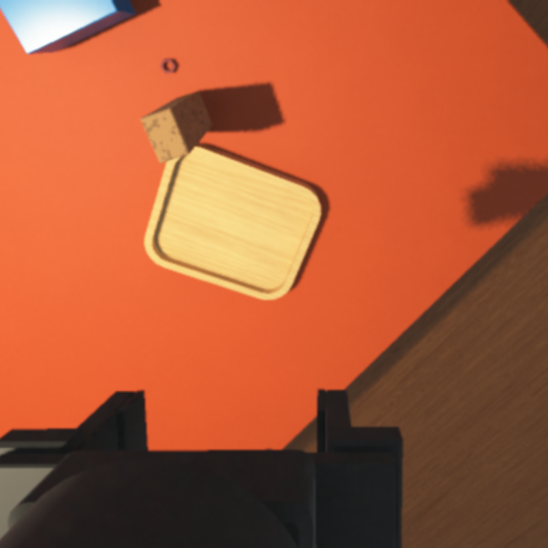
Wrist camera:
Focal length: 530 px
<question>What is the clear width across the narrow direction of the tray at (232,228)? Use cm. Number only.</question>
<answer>9.4</answer>
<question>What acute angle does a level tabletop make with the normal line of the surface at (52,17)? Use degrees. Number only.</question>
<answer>90</answer>
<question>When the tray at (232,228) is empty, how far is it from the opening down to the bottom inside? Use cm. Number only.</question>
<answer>1.0</answer>
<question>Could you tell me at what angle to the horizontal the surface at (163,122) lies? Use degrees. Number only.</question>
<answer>1</answer>
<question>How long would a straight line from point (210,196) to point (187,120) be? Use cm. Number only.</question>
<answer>10.0</answer>
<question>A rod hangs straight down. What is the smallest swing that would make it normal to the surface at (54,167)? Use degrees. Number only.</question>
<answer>0</answer>
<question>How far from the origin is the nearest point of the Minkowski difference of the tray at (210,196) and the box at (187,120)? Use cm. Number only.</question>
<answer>0.8</answer>
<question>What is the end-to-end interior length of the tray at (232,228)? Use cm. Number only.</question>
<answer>11.4</answer>
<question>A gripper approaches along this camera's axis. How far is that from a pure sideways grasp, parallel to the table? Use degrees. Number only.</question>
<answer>66</answer>
